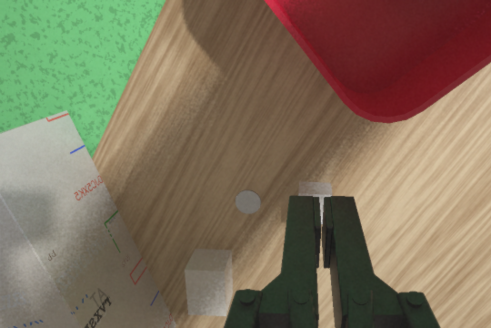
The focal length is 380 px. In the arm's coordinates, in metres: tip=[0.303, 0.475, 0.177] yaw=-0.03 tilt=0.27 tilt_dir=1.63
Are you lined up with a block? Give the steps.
Block: pixel (209, 281)
Where the gripper would land: (314, 122)
Offset right in the picture ≈ -0.084 m
Offset up in the picture ≈ -0.129 m
Picture right, in the arm's axes = (cos(yaw), sin(yaw)) = (cos(-0.03), sin(-0.03)) = (1.000, -0.030)
Picture up, in the arm's axes = (-sin(yaw), cos(yaw)) = (0.030, 1.000)
Move = offset right × picture right + offset up × picture up = -0.084 × (1.000, -0.030) + (-0.129) × (0.030, 1.000) = (-0.088, -0.126) m
Target = tip + move = (0.303, 0.475) + (-0.088, -0.126) = (0.215, 0.349) m
Length of the move = √((-0.088)² + (-0.126)²) = 0.154 m
Lined up (within 0.02 m)? 0.154 ≥ 0.02, so no
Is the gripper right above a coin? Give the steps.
Coin: pixel (247, 201)
Where the gripper would land: (314, 122)
Offset right in the picture ≈ -0.055 m
Offset up in the picture ≈ -0.069 m
Picture right, in the arm's axes = (cos(yaw), sin(yaw)) = (cos(-0.03), sin(-0.03)) = (1.000, -0.030)
Picture up, in the arm's axes = (-sin(yaw), cos(yaw)) = (0.030, 1.000)
Move = offset right × picture right + offset up × picture up = -0.055 × (1.000, -0.030) + (-0.069) × (0.030, 1.000) = (-0.057, -0.067) m
Target = tip + move = (0.303, 0.475) + (-0.057, -0.067) = (0.246, 0.408) m
Length of the move = √((-0.057)² + (-0.067)²) = 0.088 m
Lined up (within 0.02 m)? 0.088 ≥ 0.02, so no
